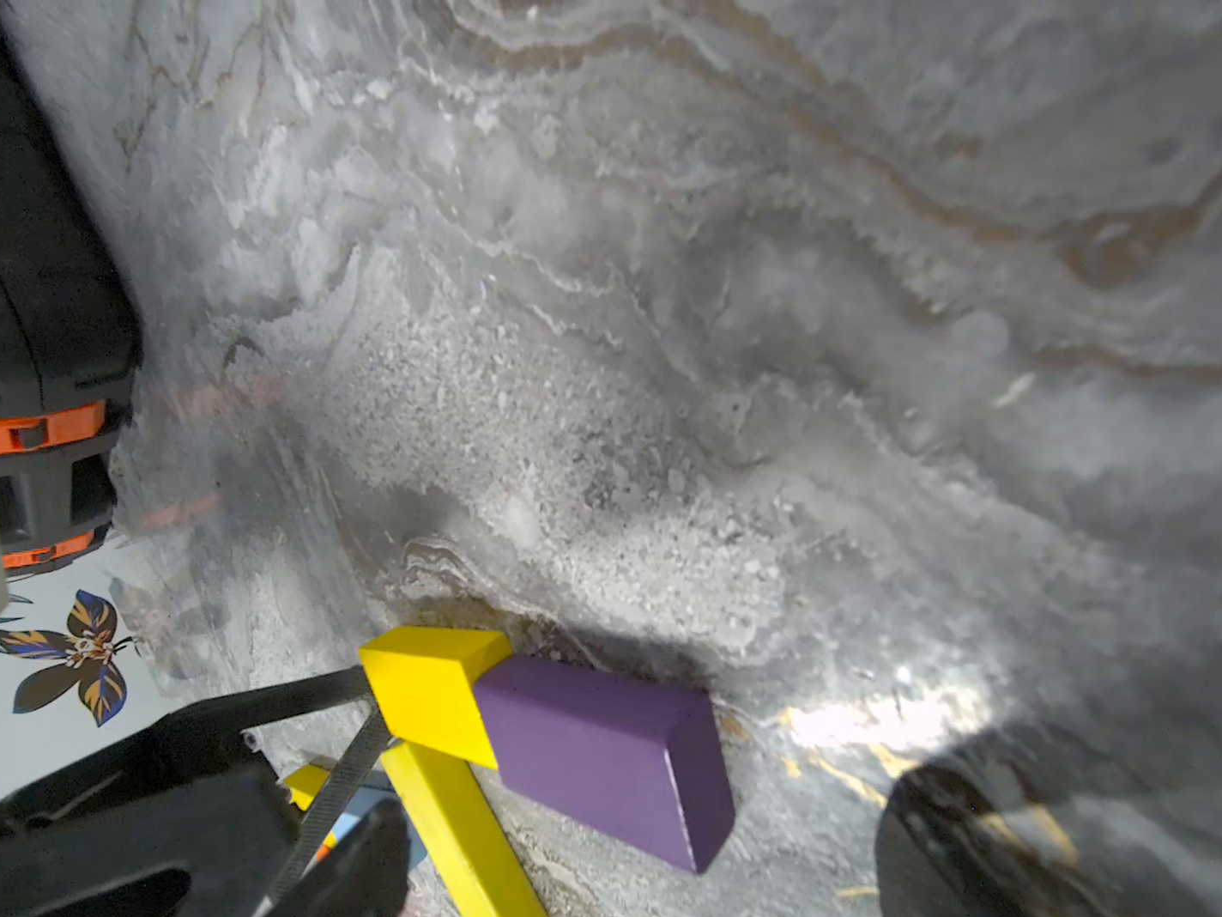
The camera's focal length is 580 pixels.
Does the purple block at (602, 742) fit in 0.05 metres of space side to side?
Answer: yes
What's the biggest dimension of the purple block at (602, 742)? Answer in a sentence.
Answer: Based on the photo, the length of the purple block at (602, 742) is estimated at 0.065 metres.
Would you say the purple block at (602, 742) or the yellow block at (437, 788) is farther from the camera? Answer in a sentence.
Answer: Between the yellow block at (437, 788) and the purple block at (602, 742), the one that lies farther from the camera is the yellow block.
